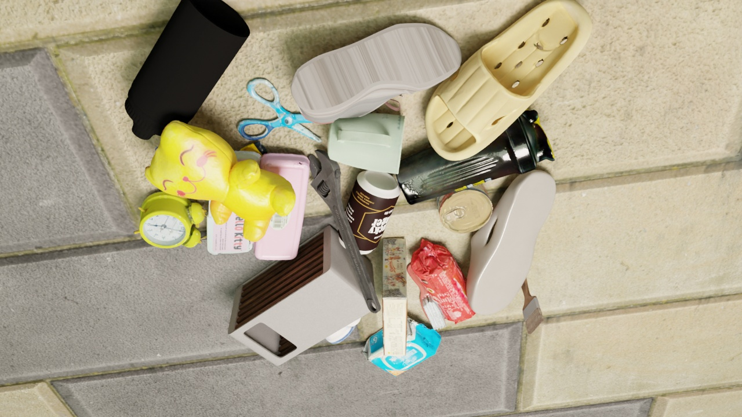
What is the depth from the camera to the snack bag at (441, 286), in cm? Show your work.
Edges: (421, 239), (456, 323)
Real size parallel to the image plane: about 16.2 cm
Size in the image = sqrt((456 - 421)^2 + (323 - 239)^2) = 91 px
Focal length: about 530 px
Depth = focal length * real size / size in the image = 530 * 16.2 / 91 = 94.4 cm
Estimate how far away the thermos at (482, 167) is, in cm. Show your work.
Edges: (400, 187), (545, 133)
Real size parallel to the image plane: about 23.1 cm
Size in the image = sqrt((545 - 400)^2 + (187 - 133)^2) = 155 px
Depth = focal length * real size / size in the image = 530 * 23.1 / 155 = 79.0 cm
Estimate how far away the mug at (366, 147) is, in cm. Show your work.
Edges: (327, 143), (402, 143)
Real size parallel to the image plane: about 10.6 cm
Size in the image = 402 - 327 = 75 px
Depth = focal length * real size / size in the image = 530 * 10.6 / 75 = 74.9 cm
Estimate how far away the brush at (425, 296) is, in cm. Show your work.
Edges: (407, 266), (442, 329)
Real size parallel to the image plane: about 13.6 cm
Size in the image = sqrt((442 - 407)^2 + (329 - 266)^2) = 72 px
Depth = focal length * real size / size in the image = 530 * 13.6 / 72 = 100.1 cm
